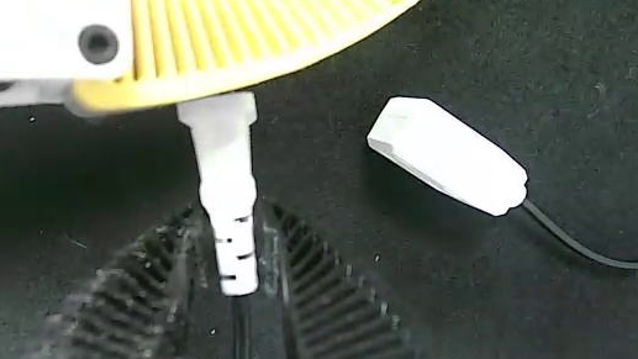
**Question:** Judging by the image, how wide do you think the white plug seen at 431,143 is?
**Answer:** 23 millimeters.

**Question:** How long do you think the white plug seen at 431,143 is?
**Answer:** 54 millimeters.

